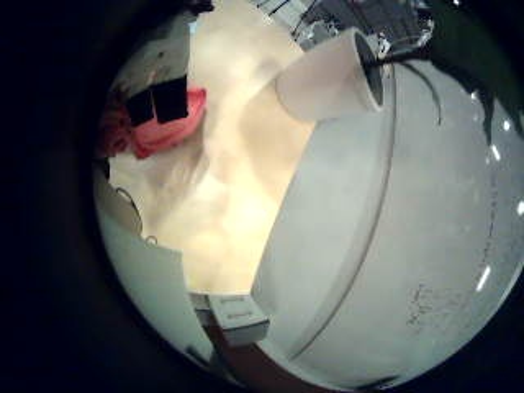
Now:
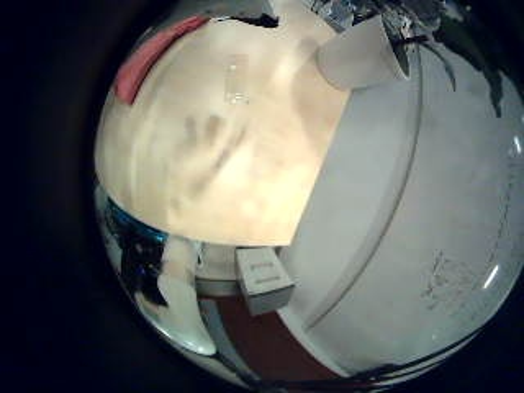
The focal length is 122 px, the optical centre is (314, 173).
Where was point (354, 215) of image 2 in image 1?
[326, 249]
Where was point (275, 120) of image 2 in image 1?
[219, 162]
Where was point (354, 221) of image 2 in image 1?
[327, 256]
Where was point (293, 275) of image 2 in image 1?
[267, 310]
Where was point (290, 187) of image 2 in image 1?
[243, 238]
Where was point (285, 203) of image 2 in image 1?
[239, 255]
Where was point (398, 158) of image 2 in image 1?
[370, 188]
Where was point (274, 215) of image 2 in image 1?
[228, 267]
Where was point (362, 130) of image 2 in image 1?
[333, 158]
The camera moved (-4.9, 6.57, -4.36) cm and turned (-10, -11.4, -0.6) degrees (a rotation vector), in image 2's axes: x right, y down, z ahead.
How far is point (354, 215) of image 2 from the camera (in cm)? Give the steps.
Match in image 1: (326, 249)
Lens distortion: too large to triangulate
Estimated depth ≈ 72.5 cm
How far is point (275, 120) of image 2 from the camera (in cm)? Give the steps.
Match in image 1: (219, 162)
Lens distortion: too large to triangulate
Estimated depth ≈ 26.8 cm
